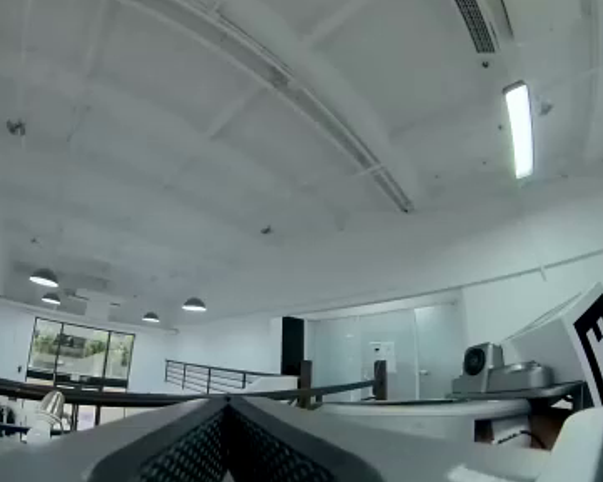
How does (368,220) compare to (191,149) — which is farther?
(368,220)

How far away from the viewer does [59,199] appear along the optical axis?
302.6 centimetres

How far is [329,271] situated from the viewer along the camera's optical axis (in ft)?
15.30

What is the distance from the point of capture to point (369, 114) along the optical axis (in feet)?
8.37

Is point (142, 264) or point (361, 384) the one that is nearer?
point (361, 384)

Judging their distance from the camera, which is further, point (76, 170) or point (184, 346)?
point (184, 346)

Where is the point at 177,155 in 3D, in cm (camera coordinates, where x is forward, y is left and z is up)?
(294.1, 152.7, 115.4)

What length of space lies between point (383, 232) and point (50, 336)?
8555mm

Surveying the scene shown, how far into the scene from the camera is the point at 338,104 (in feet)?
7.66

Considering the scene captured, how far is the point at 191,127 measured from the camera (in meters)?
2.62

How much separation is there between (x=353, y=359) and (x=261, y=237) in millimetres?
3518

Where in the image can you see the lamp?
[52,407]

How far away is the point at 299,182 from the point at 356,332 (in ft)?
12.73

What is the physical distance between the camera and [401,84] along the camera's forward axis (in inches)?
92.03

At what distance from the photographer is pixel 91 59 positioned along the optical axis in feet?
5.20

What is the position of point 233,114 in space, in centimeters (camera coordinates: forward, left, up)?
(257.6, 67.6, 140.4)

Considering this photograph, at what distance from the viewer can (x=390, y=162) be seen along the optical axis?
10.186ft

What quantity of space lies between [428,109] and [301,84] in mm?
1427
